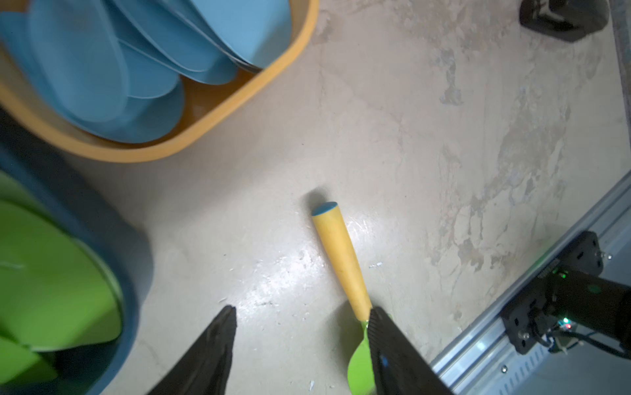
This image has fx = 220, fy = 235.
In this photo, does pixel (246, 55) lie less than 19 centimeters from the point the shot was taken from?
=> Yes.
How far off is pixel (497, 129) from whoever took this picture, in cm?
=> 26.7 centimeters.
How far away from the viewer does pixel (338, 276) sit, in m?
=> 0.198 meters.
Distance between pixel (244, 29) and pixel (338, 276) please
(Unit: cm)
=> 18.9 centimeters.
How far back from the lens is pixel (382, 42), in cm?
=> 21.1 centimeters.
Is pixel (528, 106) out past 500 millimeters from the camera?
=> No.
